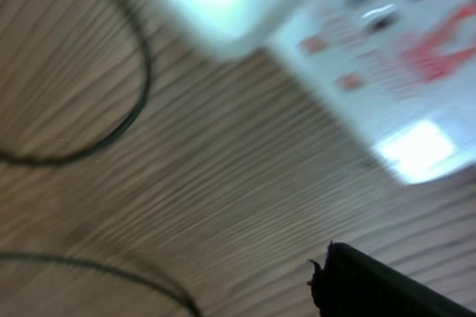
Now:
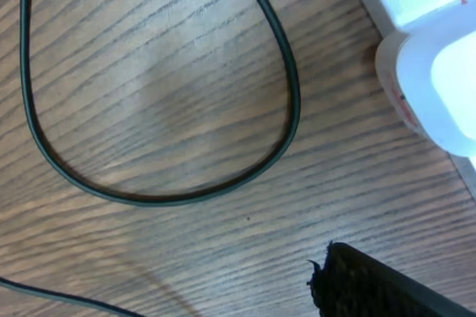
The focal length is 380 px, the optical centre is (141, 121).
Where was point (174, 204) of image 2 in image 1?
[78, 159]
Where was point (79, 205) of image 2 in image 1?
[12, 177]
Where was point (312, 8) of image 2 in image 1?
out of view
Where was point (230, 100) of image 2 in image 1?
[91, 56]
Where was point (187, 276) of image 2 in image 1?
[115, 219]
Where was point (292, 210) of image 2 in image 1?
[176, 142]
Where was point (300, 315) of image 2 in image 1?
[217, 234]
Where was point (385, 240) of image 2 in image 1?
[263, 151]
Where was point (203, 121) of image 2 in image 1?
[77, 81]
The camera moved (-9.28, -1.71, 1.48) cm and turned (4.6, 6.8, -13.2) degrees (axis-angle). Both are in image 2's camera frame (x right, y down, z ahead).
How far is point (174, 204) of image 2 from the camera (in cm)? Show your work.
Match in image 1: (78, 159)
Lens distortion: small
Without the rotation = (78, 159) rotated by (-4.6, -6.8, 13.2) degrees = (19, 170)
Shift in x = 19 − 174 = -155 px
Pixels from centre = 19 − 141 = -122 px
Depth = (focal length × move right − pixels from centre × move ahead) / shift = (380 × (-9.28) − (-122) × 1.48) / (-155) = (-3526.4 − (-180.56)) / (-155) = -3345.84 / (-155) = 21.6 cm
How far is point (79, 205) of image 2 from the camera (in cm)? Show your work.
Match in image 1: (12, 177)
Lens distortion: small
Without the rotation = (12, 177) rotated by (-4.6, -6.8, 13.2) degrees = (-56, 174)
Shift in x = -56 − 79 = -135 px
Pixels from centre = -56 − 141 = -197 px
Depth = (focal length × move right − pixels from centre × move ahead) / shift = (380 × (-9.28) − (-197) × 1.48) / (-135) = (-3526.4 − (-291.56)) / (-135) = -3234.84 / (-135) = 24.0 cm
